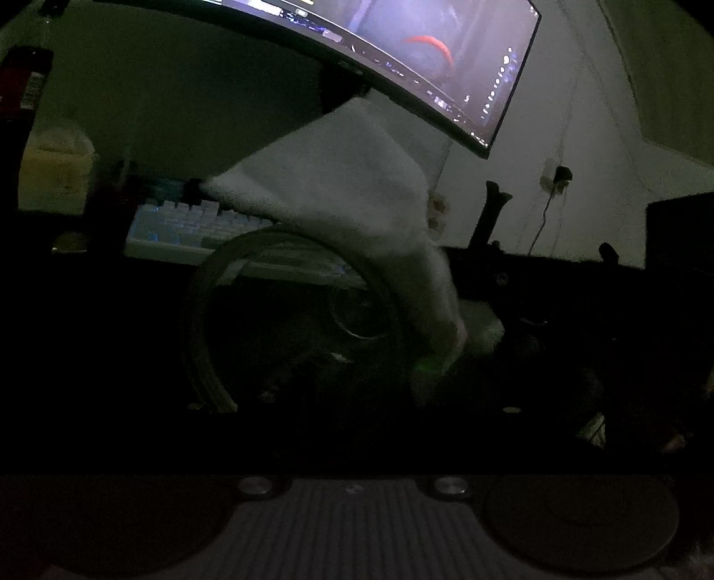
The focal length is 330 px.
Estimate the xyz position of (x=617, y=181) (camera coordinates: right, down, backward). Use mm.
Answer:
(1534, -731, -1382)

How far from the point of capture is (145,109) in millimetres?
391

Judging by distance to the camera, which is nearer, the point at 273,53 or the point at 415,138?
the point at 273,53

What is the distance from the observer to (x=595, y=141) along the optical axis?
108.9 centimetres

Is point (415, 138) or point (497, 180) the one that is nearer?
point (415, 138)

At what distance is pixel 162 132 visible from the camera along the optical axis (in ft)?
1.405

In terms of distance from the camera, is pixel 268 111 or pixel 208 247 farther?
pixel 268 111

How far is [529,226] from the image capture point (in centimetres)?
107.9

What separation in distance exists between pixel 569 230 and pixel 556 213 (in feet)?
0.662

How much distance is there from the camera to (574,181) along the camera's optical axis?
110.8cm

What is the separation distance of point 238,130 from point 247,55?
141mm

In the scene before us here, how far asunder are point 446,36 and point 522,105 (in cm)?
67.2

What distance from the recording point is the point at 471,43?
1.166ft

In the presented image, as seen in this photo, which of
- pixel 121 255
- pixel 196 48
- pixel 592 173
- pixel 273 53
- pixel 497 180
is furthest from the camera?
pixel 592 173

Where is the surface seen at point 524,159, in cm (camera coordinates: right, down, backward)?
(56.1, -48.5, -91.7)

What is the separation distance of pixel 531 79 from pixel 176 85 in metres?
1.012

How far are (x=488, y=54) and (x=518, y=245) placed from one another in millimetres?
825

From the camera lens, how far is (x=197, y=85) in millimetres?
417

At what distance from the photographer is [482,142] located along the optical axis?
47.1 centimetres

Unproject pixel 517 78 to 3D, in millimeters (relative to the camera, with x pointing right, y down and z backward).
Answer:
(284, -397, -425)

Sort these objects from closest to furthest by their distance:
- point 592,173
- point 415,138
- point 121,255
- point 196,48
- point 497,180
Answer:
point 121,255, point 196,48, point 415,138, point 497,180, point 592,173

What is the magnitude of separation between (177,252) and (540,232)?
4.109ft

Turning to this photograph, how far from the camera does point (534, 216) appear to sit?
3.514ft
